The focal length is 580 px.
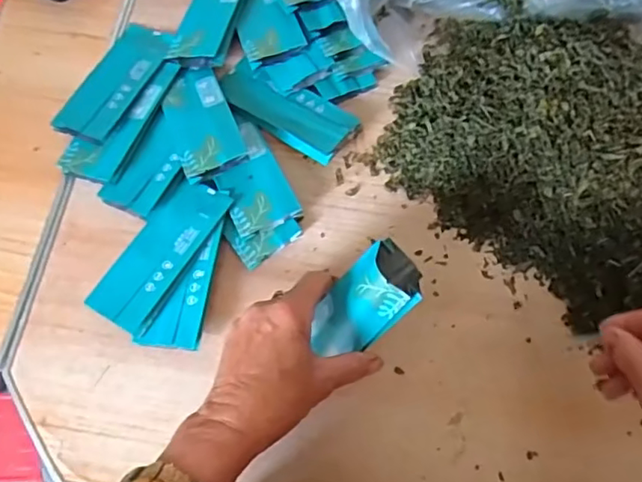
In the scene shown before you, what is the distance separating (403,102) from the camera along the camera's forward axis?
0.53 m

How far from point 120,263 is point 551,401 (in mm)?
355

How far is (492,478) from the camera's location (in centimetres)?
42.7

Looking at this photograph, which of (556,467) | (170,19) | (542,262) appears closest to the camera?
(556,467)

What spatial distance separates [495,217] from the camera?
0.48 meters

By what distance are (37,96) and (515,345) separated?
18.61 inches

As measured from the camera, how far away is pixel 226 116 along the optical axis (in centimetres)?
49.7

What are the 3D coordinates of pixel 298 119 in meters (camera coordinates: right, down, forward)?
(-0.020, -0.108, 0.516)

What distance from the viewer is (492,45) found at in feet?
1.71

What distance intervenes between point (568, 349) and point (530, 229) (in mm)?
100

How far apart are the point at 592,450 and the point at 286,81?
396 mm

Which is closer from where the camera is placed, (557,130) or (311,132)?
(557,130)

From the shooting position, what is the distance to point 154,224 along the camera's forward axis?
1.575 feet

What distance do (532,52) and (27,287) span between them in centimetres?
46.5

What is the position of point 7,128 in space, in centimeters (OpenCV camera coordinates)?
(-28.0, -10.1, 51.8)

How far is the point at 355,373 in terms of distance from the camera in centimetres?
38.9

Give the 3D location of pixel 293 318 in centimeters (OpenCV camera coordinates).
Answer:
(-1.7, 4.8, 36.2)

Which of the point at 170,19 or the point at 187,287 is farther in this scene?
the point at 170,19

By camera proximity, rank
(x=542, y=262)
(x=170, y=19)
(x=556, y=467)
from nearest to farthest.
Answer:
(x=556, y=467), (x=542, y=262), (x=170, y=19)

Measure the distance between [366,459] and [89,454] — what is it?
0.21 metres

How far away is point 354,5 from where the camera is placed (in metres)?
0.48

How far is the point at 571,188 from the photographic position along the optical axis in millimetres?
428

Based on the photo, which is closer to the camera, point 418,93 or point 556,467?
point 556,467
